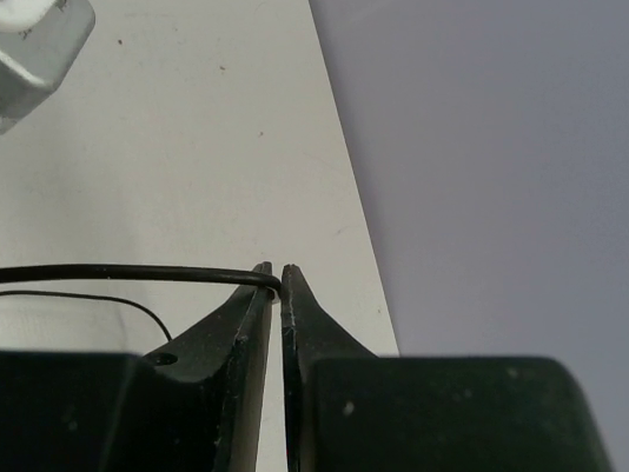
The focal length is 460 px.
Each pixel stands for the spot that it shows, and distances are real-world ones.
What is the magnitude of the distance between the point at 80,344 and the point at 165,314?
0.08m

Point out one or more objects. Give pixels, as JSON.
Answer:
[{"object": "thin dark cord", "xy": [94, 277]}]

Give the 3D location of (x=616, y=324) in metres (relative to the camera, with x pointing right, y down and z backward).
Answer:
(0.333, 0.097, -0.519)

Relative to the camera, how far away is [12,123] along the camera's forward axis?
103 millimetres

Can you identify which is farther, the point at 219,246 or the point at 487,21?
the point at 487,21

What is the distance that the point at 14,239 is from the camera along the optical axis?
13.99 inches

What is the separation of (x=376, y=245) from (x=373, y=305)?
0.09 metres

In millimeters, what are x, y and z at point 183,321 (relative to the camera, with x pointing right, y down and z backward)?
(-130, 85, -451)

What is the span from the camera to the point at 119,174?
1.412ft

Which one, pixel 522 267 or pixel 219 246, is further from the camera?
pixel 522 267

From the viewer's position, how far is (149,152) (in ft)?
1.50

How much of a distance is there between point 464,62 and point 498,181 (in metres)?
0.15

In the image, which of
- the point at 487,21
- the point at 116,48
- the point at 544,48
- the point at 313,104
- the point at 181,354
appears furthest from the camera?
the point at 313,104

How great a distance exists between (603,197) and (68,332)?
547 millimetres

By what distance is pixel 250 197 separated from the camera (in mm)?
543

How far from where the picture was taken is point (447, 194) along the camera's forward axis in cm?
62.4

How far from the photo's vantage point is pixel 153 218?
0.45 meters

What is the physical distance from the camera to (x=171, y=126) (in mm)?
482
